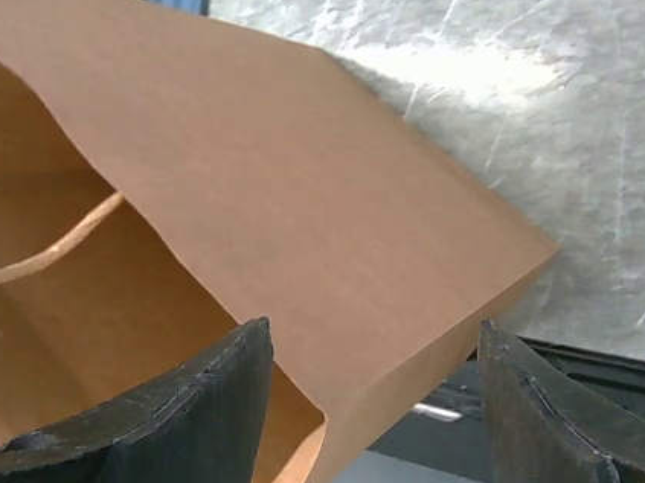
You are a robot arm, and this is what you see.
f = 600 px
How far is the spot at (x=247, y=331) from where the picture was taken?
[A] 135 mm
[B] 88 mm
A
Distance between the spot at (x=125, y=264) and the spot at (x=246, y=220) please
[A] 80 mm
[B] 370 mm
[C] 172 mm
C
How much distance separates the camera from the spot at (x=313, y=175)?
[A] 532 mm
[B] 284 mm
B
